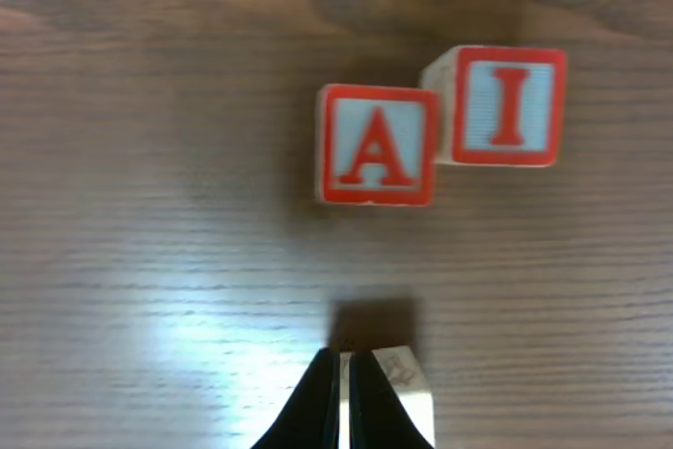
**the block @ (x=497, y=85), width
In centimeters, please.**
approximately 3 cm

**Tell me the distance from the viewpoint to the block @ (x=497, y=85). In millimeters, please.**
approximately 102 mm

